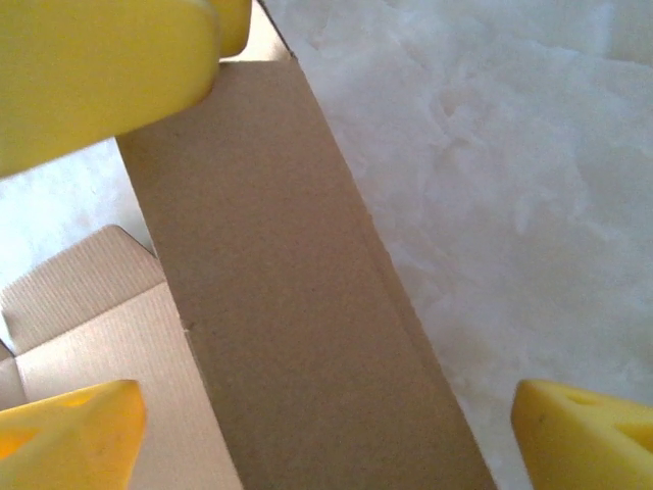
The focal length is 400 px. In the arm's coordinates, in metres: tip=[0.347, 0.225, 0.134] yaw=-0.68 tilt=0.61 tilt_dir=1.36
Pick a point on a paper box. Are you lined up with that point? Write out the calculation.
Paper box: pixel (297, 307)
Going straight down, the gripper lands at: (329, 401)
Offset right in the picture ≈ 0.002 m
Offset up in the picture ≈ 0.023 m
Picture right, in the arm's axes = (cos(yaw), sin(yaw)) = (cos(-0.68), sin(-0.68)) = (0.778, -0.629)
Picture up, in the arm's axes = (-sin(yaw), cos(yaw)) = (0.629, 0.778)
Move = offset right × picture right + offset up × picture up = 0.002 × (0.778, -0.629) + 0.023 × (0.629, 0.778) = (0.016, 0.017) m
New position = tip + move = (0.347, 0.225) + (0.016, 0.017) = (0.363, 0.242) m
Length of the move = √(0.016² + 0.017²) = 0.023 m
Lined up (within 0.02 m)? 0.023 ≥ 0.02, so no
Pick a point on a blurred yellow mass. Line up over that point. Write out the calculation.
Blurred yellow mass: pixel (103, 71)
Going straight down, the gripper lands at: (329, 401)
Offset right in the picture ≈ -0.017 m
Offset up in the picture ≈ 0.057 m
Picture right, in the arm's axes = (cos(yaw), sin(yaw)) = (cos(-0.68), sin(-0.68)) = (0.778, -0.629)
Picture up, in the arm's axes = (-sin(yaw), cos(yaw)) = (0.629, 0.778)
Move = offset right × picture right + offset up × picture up = -0.017 × (0.778, -0.629) + 0.057 × (0.629, 0.778) = (0.023, 0.055) m
New position = tip + move = (0.347, 0.225) + (0.023, 0.055) = (0.370, 0.280) m
Length of the move = √(0.023² + 0.055²) = 0.060 m
Lined up to begin with (within 0.02 m)? 0.060 ≥ 0.02, so no
